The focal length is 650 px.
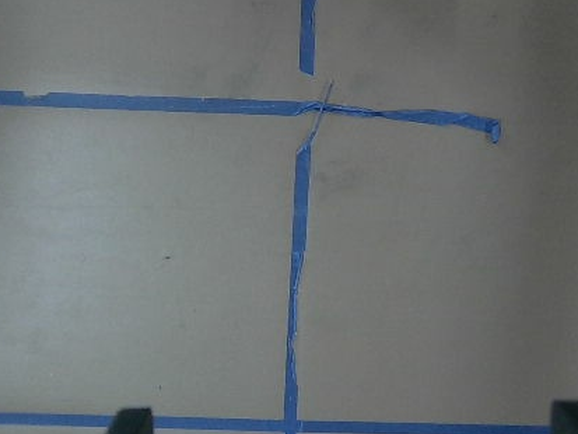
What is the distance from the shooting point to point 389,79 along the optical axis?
0.44 m

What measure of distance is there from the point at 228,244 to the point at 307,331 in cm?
8.7

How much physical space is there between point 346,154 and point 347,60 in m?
0.06

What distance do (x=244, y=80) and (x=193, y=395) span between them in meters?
0.24

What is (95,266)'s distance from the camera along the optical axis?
0.47 m

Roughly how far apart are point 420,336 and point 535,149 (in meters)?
0.16

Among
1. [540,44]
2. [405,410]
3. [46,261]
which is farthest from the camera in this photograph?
[405,410]

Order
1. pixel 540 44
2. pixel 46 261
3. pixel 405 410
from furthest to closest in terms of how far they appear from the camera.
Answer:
pixel 405 410, pixel 46 261, pixel 540 44

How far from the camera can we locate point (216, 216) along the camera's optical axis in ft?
1.51

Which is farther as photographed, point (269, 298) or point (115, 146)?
point (269, 298)

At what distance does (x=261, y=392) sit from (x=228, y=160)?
178mm

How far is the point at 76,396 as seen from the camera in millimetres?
495

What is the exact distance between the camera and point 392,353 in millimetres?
487

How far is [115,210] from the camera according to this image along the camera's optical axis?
459 mm

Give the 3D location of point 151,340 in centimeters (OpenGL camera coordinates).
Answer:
(-10.1, -9.1, -48.4)

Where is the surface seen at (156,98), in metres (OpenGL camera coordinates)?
(-0.090, 0.080, -0.439)

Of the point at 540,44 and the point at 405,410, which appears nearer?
the point at 540,44

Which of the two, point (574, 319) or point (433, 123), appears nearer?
point (433, 123)

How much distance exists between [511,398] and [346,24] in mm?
304

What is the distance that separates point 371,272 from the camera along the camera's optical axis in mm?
471

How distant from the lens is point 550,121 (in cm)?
44.4

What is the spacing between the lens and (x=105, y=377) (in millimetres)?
491

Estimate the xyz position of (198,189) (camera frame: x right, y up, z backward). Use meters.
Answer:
(-0.064, 0.019, -0.455)
